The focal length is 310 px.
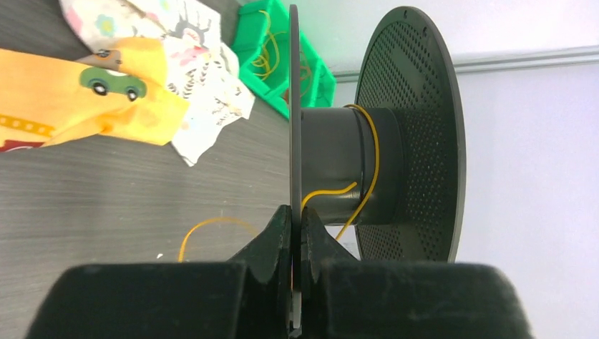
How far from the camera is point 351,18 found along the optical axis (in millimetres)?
712

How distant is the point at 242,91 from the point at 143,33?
234mm

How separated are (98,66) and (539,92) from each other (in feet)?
3.044

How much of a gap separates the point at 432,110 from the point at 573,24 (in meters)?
0.782

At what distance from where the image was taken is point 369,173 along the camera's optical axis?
0.539ft

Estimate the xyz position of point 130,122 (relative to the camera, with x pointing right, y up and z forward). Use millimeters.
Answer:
(-235, 65, 430)

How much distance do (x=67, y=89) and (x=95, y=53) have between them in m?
0.059

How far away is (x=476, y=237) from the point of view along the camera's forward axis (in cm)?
77.6

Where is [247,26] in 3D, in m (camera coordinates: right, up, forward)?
(-0.105, 0.287, 0.622)

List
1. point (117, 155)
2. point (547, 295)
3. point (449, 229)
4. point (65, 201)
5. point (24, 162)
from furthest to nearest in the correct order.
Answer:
point (547, 295) > point (117, 155) > point (65, 201) > point (24, 162) > point (449, 229)

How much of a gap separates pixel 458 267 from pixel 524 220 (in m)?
0.885

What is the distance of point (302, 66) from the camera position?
2.602 feet

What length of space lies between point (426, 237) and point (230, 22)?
2.029 feet

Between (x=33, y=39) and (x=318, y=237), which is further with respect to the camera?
(x=33, y=39)

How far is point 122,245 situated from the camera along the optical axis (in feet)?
1.479

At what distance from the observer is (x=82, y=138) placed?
15.60 inches

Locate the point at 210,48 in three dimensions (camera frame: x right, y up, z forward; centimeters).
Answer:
(-14.9, 20.2, 51.9)

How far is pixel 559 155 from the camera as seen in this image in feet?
2.377

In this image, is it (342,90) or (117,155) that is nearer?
(117,155)

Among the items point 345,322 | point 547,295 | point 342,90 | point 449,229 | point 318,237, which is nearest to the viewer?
point 345,322

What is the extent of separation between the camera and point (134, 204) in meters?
0.465

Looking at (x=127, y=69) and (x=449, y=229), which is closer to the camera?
(x=449, y=229)

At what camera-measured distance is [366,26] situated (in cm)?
73.9
